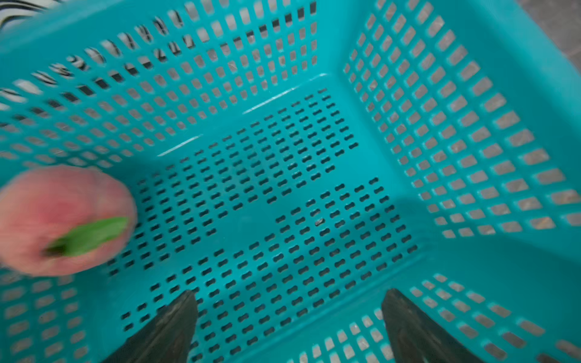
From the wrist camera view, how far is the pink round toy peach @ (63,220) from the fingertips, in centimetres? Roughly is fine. The gap is 16 cm.
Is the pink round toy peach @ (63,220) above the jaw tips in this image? Yes.
